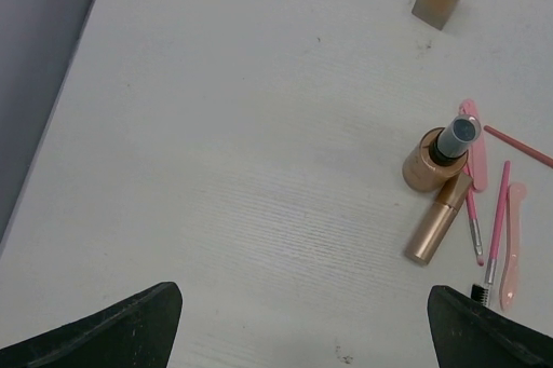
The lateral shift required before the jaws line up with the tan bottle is 3 inches right.
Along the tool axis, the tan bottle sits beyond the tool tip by 6 inches.
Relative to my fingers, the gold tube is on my right.
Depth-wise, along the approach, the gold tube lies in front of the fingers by 6 inches.
